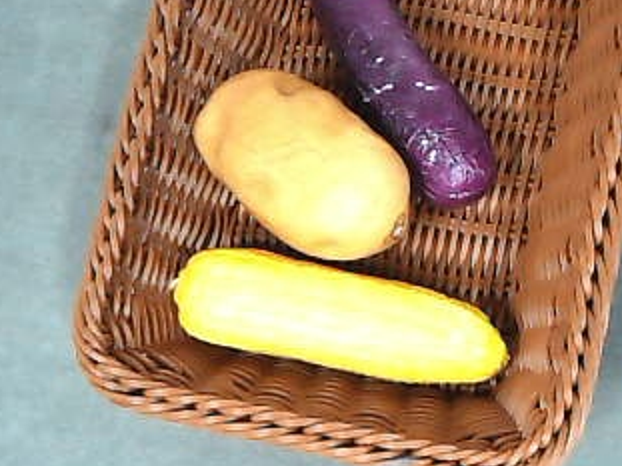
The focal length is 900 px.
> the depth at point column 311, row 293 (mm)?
Approximately 341 mm.
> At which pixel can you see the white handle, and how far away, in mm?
No white handle in view, so I can't say.
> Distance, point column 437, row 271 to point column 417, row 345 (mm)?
~52 mm
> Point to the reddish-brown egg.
I'd need a view that shows the reddish-brown egg, and this one doesn't.
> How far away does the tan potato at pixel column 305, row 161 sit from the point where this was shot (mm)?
Maybe 331 mm.
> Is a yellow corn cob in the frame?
yep
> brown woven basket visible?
yep
